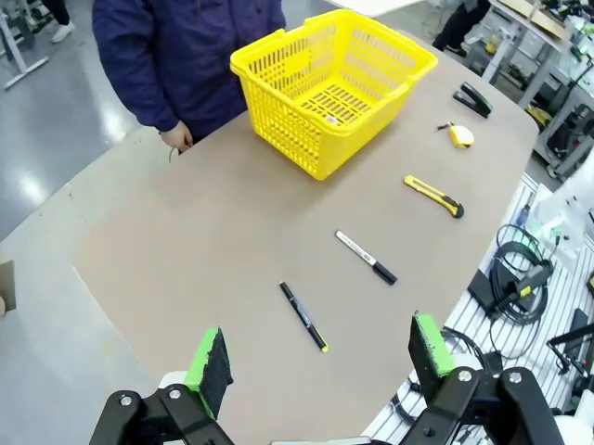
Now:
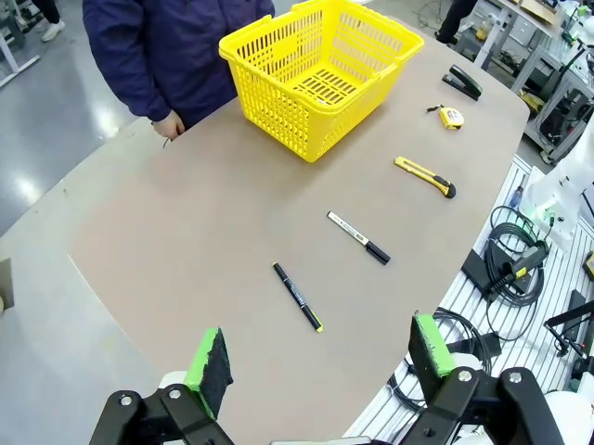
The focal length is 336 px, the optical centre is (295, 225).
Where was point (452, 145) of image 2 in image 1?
[462, 163]
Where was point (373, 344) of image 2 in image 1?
[378, 364]
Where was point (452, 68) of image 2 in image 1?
[463, 85]
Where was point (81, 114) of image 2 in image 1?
[88, 117]
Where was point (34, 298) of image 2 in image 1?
[37, 301]
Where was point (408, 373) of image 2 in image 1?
[411, 390]
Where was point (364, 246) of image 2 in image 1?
[371, 266]
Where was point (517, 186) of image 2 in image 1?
[524, 204]
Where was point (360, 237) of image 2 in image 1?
[367, 257]
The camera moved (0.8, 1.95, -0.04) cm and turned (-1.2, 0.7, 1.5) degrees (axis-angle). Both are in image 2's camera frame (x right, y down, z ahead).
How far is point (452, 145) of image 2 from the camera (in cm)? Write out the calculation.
Same point in image 1: (462, 163)
Lens distortion: too large to triangulate
Depth by eye ≈ 72.1 cm
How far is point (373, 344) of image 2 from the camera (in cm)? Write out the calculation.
Same point in image 1: (378, 364)
Lens distortion: too large to triangulate
Depth by eye ≈ 50.8 cm
